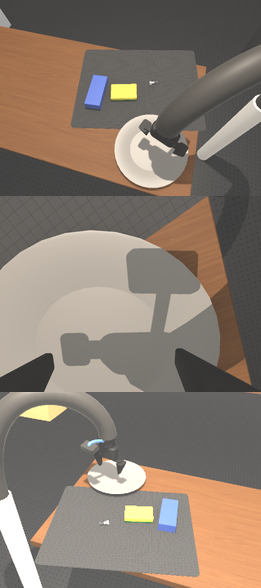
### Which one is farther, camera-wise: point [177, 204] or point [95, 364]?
Point [95, 364]

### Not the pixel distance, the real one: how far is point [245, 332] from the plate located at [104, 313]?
1.250 metres

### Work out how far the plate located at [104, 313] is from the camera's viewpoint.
0.204 metres

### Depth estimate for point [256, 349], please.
1.199 metres

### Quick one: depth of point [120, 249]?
0.175 metres

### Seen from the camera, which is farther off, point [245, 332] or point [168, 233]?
Point [245, 332]

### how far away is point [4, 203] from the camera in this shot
0.176 metres

